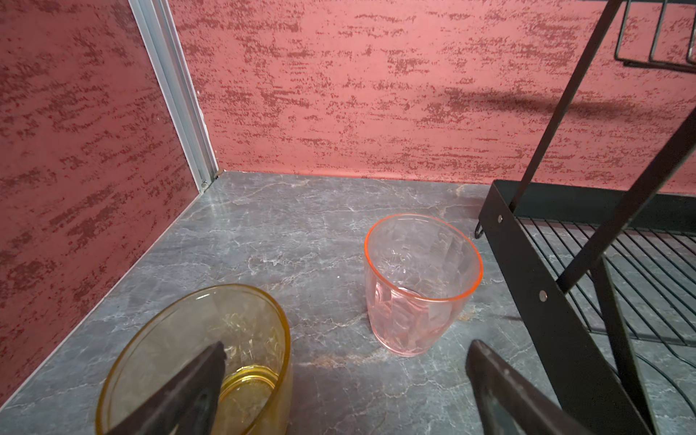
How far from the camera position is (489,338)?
0.222 meters

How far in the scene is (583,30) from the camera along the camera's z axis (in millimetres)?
327

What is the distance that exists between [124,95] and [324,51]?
0.272 m

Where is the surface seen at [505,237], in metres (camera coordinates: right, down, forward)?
(0.168, 0.021, 0.256)

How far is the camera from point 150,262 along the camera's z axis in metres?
0.284

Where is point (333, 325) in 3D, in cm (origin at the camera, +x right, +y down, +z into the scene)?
(-1.1, 9.6, 23.1)

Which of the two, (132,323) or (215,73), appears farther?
(215,73)

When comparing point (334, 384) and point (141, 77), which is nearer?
point (334, 384)

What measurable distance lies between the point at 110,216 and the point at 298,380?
1.003 ft

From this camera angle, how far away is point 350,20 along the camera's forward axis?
1.111ft

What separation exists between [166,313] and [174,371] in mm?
34

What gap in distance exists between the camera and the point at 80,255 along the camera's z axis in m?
0.275

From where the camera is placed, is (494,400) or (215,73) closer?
(494,400)

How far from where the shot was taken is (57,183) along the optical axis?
0.250 metres

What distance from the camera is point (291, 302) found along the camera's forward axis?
0.814 ft

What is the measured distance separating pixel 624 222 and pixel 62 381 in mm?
402

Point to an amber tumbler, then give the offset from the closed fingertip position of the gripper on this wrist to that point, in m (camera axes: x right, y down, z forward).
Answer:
(180, 339), offset (-0.097, 0.018, 0.051)

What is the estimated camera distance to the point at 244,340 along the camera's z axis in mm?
174

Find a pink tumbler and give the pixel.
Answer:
[418, 286]
